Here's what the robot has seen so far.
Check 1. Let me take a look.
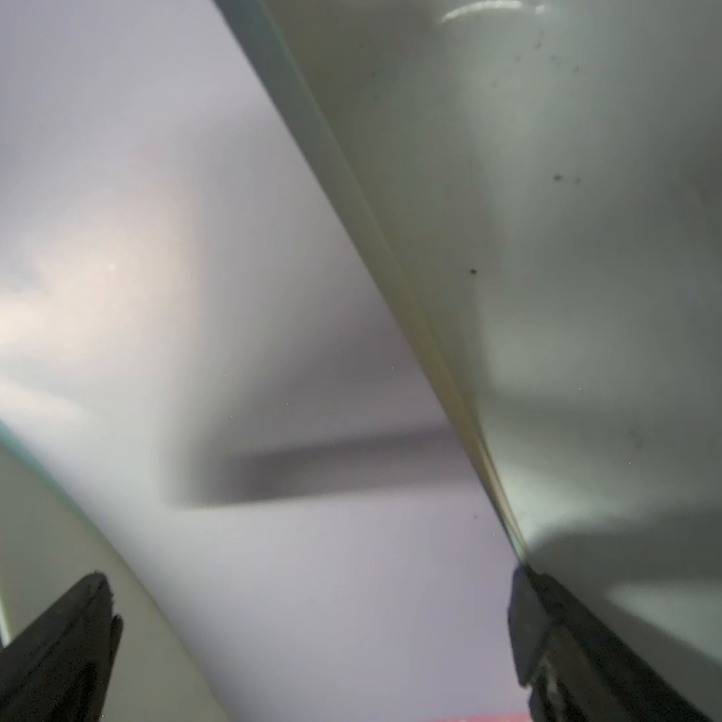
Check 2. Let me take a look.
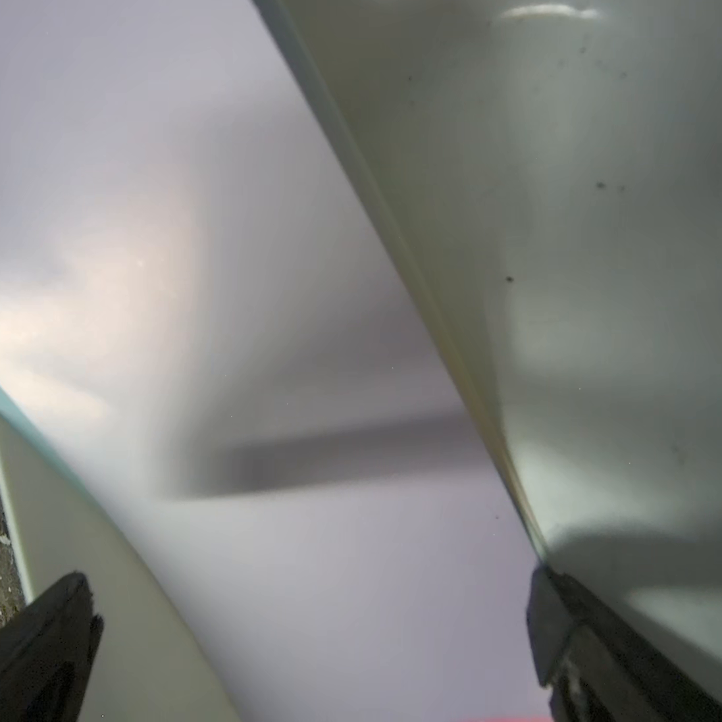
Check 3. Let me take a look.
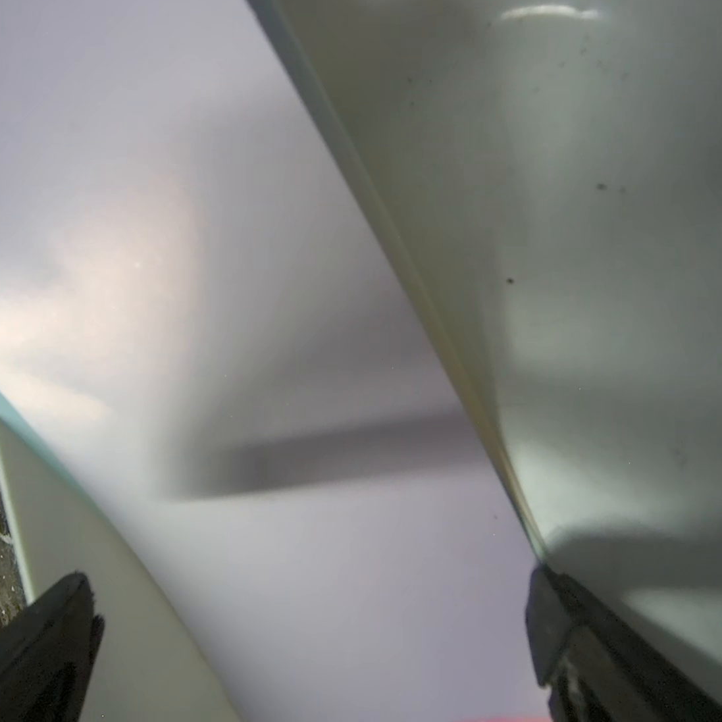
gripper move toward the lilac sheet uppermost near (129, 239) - 3.6 cm left; 6.5 cm up; 2.2 cm forward.
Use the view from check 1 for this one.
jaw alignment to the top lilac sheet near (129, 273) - 3.7 cm left; 5.9 cm up.
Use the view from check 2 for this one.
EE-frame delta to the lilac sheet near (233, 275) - 1.6 cm left; 5.9 cm up; 2.1 cm forward.
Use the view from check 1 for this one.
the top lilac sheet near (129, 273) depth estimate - 8.8 cm.
